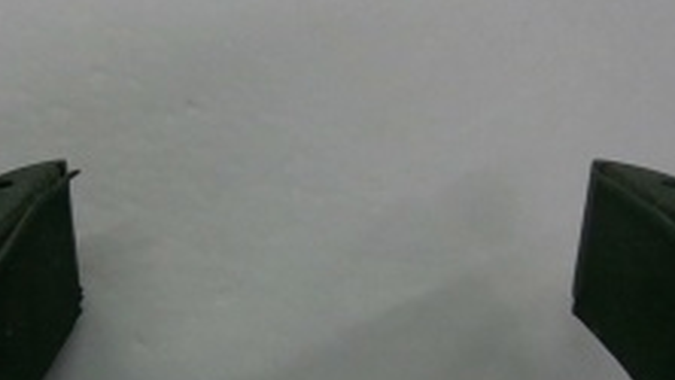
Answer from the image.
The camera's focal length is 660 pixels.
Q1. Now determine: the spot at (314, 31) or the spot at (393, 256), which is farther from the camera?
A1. spot at (314, 31)

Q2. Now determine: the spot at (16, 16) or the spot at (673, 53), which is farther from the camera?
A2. spot at (673, 53)

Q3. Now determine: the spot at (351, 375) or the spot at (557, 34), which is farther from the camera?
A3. spot at (557, 34)

